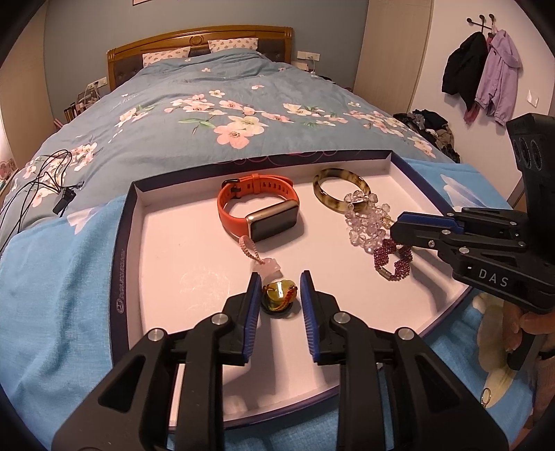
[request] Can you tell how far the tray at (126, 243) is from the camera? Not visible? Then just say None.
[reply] 12.3 centimeters
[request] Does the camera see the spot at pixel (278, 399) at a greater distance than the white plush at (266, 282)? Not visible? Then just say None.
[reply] None
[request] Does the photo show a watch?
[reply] yes
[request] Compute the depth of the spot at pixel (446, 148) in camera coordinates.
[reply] 112.9 centimeters
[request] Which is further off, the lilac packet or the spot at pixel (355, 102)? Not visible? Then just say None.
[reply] None
